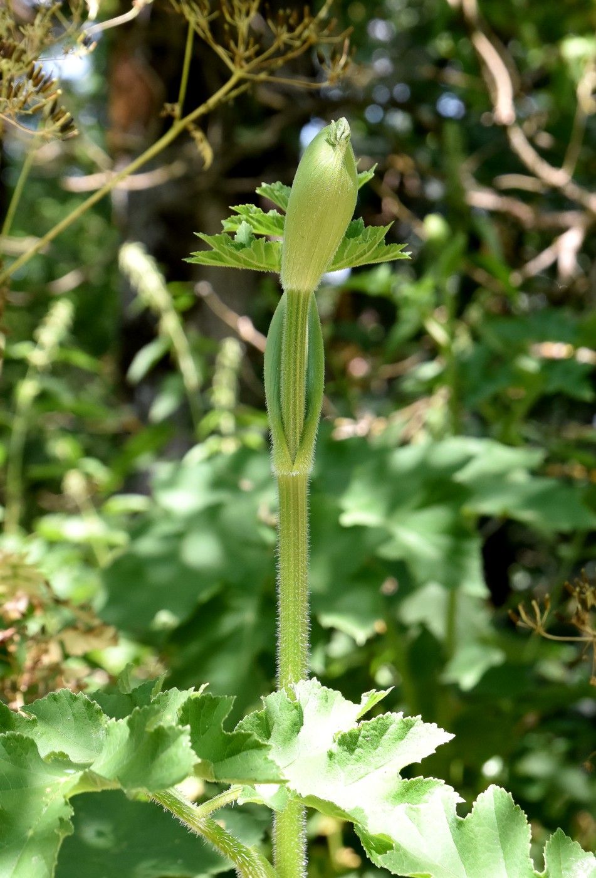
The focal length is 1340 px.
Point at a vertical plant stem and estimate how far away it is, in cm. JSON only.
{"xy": [293, 581], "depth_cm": 80.2}
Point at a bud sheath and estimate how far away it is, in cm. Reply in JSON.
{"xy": [319, 208], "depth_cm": 73.4}
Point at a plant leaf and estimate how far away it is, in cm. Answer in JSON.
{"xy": [342, 750], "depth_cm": 75.9}
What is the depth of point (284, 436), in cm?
79.3
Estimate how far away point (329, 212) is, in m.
0.736
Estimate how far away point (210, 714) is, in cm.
74.9
